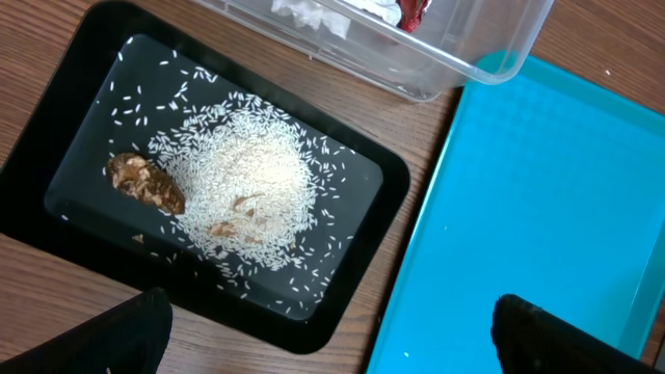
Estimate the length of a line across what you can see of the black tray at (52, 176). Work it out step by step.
Real span ~ 27.0 cm
Edges: (40, 104), (361, 275)
Span in pixels = sqrt((361 - 40)**2 + (275 - 104)**2) = 364 px
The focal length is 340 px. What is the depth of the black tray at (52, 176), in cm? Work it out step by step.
Depth = focal length * real span / span in pixels = 340 * 27.0 / 364 = 25.2 cm
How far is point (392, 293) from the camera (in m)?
0.320
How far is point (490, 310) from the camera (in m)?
0.348
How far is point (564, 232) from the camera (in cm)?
35.5
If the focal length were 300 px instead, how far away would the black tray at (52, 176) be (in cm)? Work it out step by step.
Depth = focal length * real span / span in pixels = 300 * 27.0 / 364 = 22.3 cm
